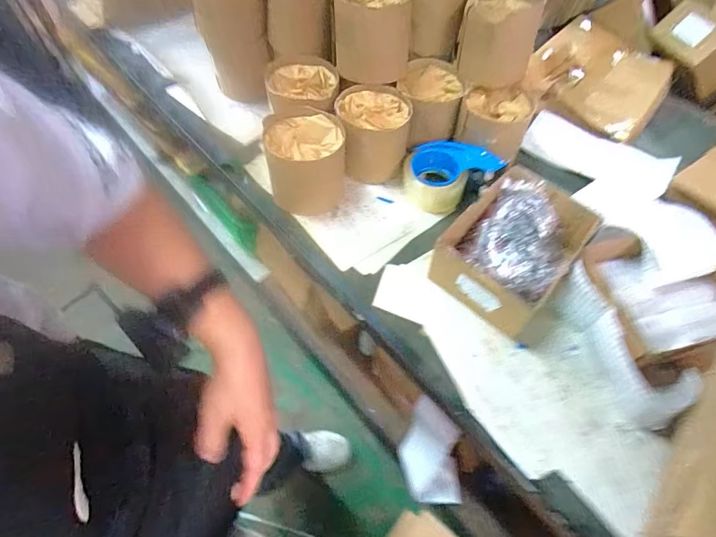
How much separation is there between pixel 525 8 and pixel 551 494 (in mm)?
646

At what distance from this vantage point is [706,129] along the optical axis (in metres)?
0.842

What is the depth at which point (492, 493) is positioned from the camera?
2.571ft

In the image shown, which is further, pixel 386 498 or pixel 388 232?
pixel 386 498

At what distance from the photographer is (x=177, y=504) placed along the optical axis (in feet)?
1.596

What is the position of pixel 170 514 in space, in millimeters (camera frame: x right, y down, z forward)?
(-211, 279, 478)

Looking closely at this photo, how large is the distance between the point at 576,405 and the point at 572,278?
6.19 inches

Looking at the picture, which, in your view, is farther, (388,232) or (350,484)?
(350,484)

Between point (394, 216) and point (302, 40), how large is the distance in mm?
366

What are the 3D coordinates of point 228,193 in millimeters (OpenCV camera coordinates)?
(-328, -192, 1066)

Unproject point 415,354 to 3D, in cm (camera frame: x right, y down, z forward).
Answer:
(7.8, 11.4, 53.9)

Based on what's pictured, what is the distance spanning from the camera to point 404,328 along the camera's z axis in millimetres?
552

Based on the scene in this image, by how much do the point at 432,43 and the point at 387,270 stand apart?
0.422m

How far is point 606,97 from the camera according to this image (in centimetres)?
77.6

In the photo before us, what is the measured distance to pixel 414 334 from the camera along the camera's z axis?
1.791 feet

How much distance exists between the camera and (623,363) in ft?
1.534

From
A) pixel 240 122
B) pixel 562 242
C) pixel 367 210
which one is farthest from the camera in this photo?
pixel 240 122

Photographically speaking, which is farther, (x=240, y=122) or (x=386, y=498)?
(x=386, y=498)

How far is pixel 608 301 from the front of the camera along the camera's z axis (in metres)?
0.479

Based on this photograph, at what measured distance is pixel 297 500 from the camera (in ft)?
3.619

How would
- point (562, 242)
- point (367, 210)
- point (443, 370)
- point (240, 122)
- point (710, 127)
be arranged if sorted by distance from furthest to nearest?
point (710, 127) → point (240, 122) → point (367, 210) → point (562, 242) → point (443, 370)

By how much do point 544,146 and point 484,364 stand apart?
42.3cm

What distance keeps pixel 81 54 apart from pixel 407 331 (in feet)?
3.862
